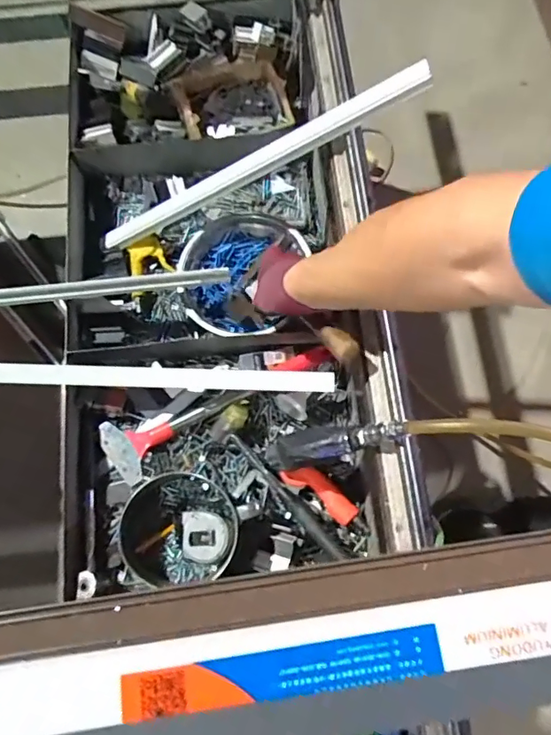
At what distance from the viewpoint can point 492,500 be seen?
116.6 cm

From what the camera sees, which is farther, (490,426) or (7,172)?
(7,172)

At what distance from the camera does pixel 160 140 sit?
2.723 ft

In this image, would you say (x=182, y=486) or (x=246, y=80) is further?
(x=246, y=80)

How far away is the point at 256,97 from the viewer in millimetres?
871

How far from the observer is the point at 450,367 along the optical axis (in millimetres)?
1259

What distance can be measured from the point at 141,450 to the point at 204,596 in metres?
0.452

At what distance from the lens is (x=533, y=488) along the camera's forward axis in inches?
46.20

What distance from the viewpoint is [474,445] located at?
122.5 centimetres

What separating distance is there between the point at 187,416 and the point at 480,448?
804mm

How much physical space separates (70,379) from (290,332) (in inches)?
12.38

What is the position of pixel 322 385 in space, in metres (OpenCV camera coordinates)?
(0.063, 0.024, 0.682)

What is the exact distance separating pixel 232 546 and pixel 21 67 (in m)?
1.018

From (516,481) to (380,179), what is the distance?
89.9cm

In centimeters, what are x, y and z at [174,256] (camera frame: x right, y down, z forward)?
(-17.3, -18.9, 85.8)

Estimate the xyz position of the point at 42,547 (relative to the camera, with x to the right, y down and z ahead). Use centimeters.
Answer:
(-57.9, 44.8, 126.3)

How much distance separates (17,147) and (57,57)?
0.748 meters

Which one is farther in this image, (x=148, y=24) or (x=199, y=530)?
(x=148, y=24)

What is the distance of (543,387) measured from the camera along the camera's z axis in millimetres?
1256

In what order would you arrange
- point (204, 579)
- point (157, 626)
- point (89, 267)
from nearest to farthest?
1. point (157, 626)
2. point (204, 579)
3. point (89, 267)

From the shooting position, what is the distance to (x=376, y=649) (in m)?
0.248

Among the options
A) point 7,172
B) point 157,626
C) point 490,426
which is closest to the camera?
point 157,626

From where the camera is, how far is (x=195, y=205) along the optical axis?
2.584 feet
